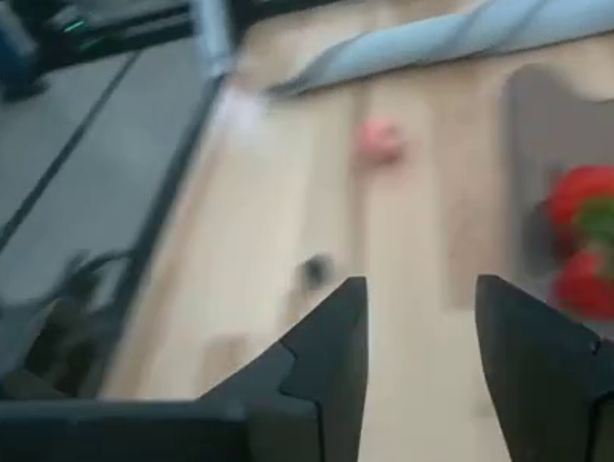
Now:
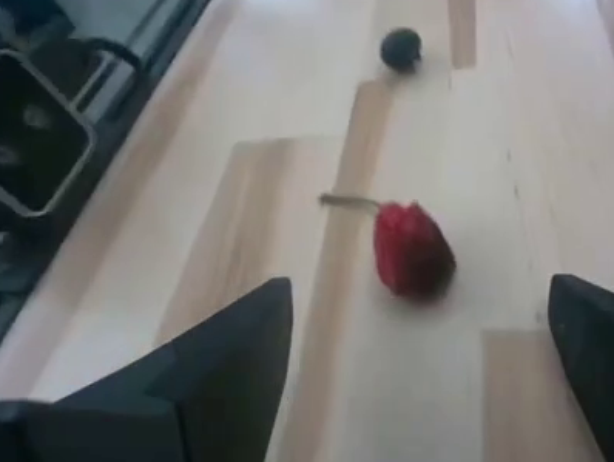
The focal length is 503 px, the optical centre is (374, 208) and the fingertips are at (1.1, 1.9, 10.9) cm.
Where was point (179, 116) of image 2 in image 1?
[166, 310]
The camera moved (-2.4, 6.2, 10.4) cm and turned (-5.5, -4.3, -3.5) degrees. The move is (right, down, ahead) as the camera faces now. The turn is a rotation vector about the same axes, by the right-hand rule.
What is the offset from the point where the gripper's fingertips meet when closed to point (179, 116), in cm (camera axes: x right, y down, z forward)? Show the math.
Same point in image 1: (166, 310)
Lens distortion: small
Without the rotation = (166, 310) rotated by (5.5, 4.3, 3.5) degrees = (207, 247)
Disparity in y = 247 - 116 = 131 px
Pixels from centre = 247 - 208 = 39 px
Depth = (focal length × move down - pixels from centre × move ahead) / disparity = (503 × 6.2 - 39 × 10.4) / 131 = (3118.6 - 405.6) / 131 = 2713 / 131 = 20.7 cm
Right of the camera = (x - centre x) × depth / focal length = (179 - 374) × 20.7 / 503 = -8.0 cm
Down from the camera = (y - centre y) × depth / focal length = (116 - 208) × 20.7 / 503 = -3.8 cm
From the fingertips = (right, down, depth) - fingertips = (-8.0, -3.8, 20.7) - (1.1, 1.9, 10.9) = (-9.1, -5.7, 9.8) cm
Would the fingertips close on that exact spot? no
